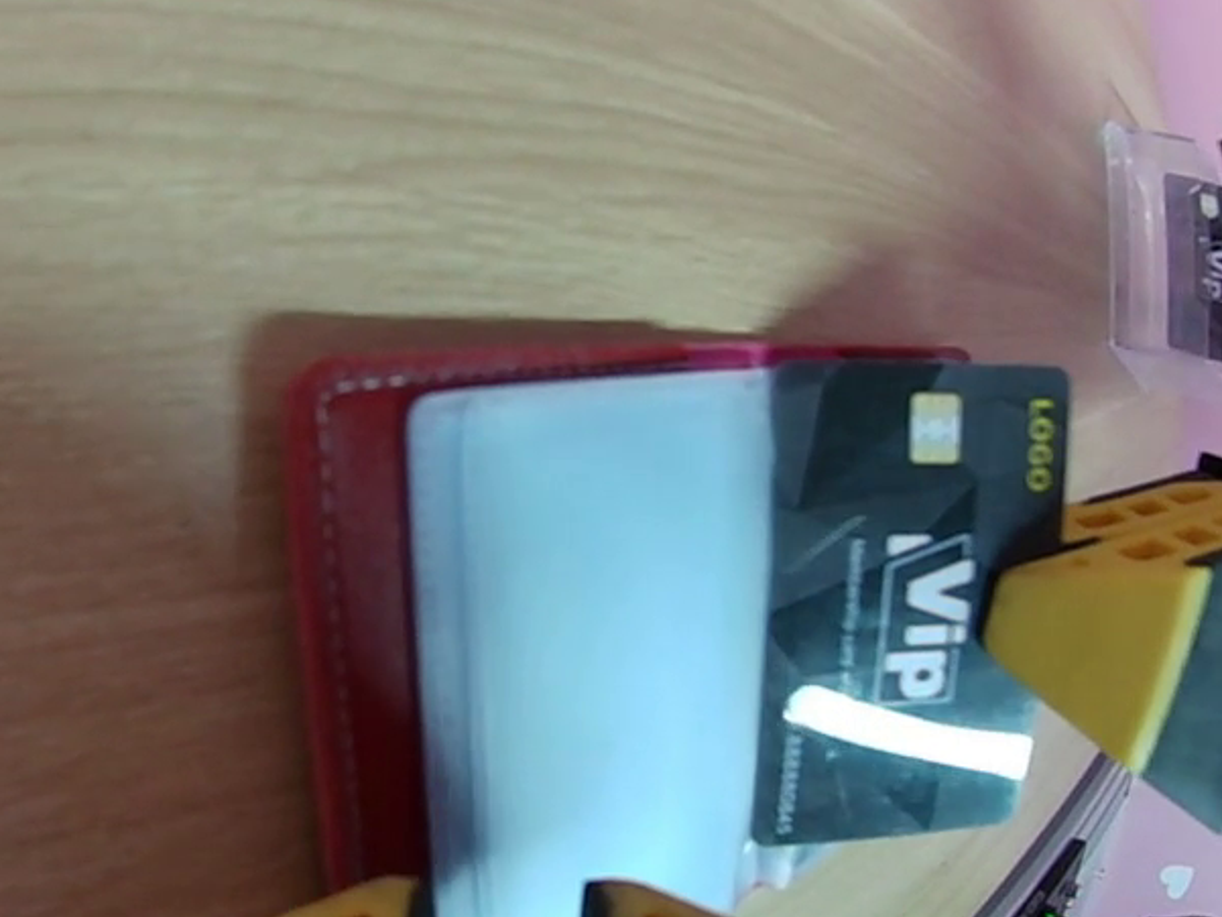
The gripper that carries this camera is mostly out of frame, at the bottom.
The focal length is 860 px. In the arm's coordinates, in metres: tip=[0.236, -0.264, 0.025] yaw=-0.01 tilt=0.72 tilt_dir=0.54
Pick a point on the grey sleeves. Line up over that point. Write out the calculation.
Grey sleeves: pixel (586, 629)
Spot straight below the gripper: (461, 875)
Offset right in the image ≈ 0.019 m
Offset up in the image ≈ 0.029 m
Image right, in the arm's axes = (cos(yaw), sin(yaw)) = (cos(-0.01), sin(-0.01)) = (1.000, -0.010)
Image up, in the arm's axes = (-sin(yaw), cos(yaw)) = (0.010, 1.000)
Move = offset right * image right + offset up * image up = 0.019 * (1.000, -0.010) + 0.029 * (0.010, 1.000) = (0.019, 0.029) m
New position = tip + move = (0.236, -0.264) + (0.019, 0.029) = (0.255, -0.235) m
Distance to move = sqrt(0.019^2 + 0.029^2) = 0.035 m
Lined up already (within 0.02 m)? 0.035 >= 0.02, so no
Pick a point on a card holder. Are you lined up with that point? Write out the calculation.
Card holder: pixel (342, 669)
Spot straight below the gripper: (461, 875)
Offset right in the image ≈ -0.013 m
Offset up in the image ≈ 0.030 m
Image right, in the arm's axes = (cos(yaw), sin(yaw)) = (cos(-0.01), sin(-0.01)) = (1.000, -0.010)
Image up, in the arm's axes = (-sin(yaw), cos(yaw)) = (0.010, 1.000)
Move = offset right * image right + offset up * image up = -0.013 * (1.000, -0.010) + 0.030 * (0.010, 1.000) = (-0.013, 0.030) m
New position = tip + move = (0.236, -0.264) + (-0.013, 0.030) = (0.223, -0.234) m
Distance to move = sqrt((-0.013)^2 + 0.030^2) = 0.033 m
Lined up (within 0.02 m)? 0.033 >= 0.02, so no
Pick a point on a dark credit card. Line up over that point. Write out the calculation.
Dark credit card: pixel (891, 598)
Spot straight below the gripper: (461, 875)
Offset right in the image ≈ 0.073 m
Offset up in the image ≈ 0.027 m
Image right, in the arm's axes = (cos(yaw), sin(yaw)) = (cos(-0.01), sin(-0.01)) = (1.000, -0.010)
Image up, in the arm's axes = (-sin(yaw), cos(yaw)) = (0.010, 1.000)
Move = offset right * image right + offset up * image up = 0.073 * (1.000, -0.010) + 0.027 * (0.010, 1.000) = (0.073, 0.026) m
New position = tip + move = (0.236, -0.264) + (0.073, 0.026) = (0.309, -0.238) m
Distance to move = sqrt(0.073^2 + 0.026^2) = 0.077 m
Lined up already (within 0.02 m)? 0.077 >= 0.02, so no
